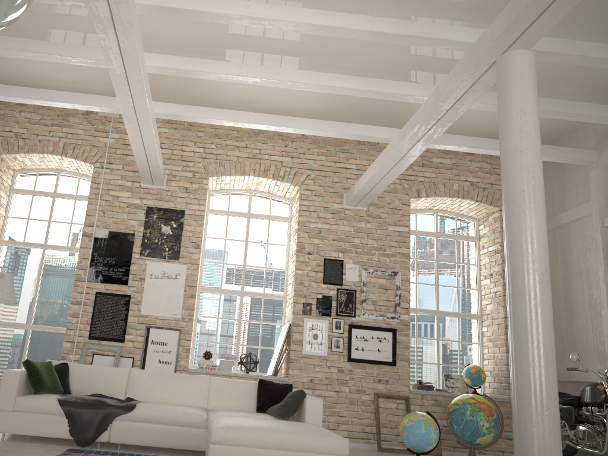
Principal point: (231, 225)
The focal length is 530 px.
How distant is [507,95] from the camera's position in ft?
11.5

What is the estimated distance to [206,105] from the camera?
8215mm

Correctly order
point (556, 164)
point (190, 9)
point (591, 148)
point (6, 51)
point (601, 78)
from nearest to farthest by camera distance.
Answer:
point (190, 9)
point (6, 51)
point (601, 78)
point (591, 148)
point (556, 164)

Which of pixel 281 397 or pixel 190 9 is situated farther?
pixel 281 397

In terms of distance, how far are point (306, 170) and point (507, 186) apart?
5.06 m

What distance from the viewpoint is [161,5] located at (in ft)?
16.3

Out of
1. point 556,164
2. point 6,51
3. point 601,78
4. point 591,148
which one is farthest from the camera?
point 556,164

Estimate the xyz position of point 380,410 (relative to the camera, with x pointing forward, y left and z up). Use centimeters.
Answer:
(747, -211, -262)

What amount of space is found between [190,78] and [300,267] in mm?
3179

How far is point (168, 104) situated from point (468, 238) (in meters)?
5.47

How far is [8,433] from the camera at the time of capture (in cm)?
520

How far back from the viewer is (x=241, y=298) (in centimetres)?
845

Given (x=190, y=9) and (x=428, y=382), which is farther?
(x=428, y=382)

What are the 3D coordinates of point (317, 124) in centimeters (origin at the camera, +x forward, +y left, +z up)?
(719, -118, 137)

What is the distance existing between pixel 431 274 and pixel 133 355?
497 centimetres

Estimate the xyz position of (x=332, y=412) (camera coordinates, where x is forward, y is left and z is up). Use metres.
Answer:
(7.44, -1.43, -2.63)

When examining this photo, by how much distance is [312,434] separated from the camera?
14.4 feet

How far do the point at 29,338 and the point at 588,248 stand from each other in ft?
26.9

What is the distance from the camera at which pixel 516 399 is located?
3.04m

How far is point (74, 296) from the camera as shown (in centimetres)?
764

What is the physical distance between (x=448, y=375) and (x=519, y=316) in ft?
18.9

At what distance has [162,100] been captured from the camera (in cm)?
817

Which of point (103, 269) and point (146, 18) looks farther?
point (103, 269)
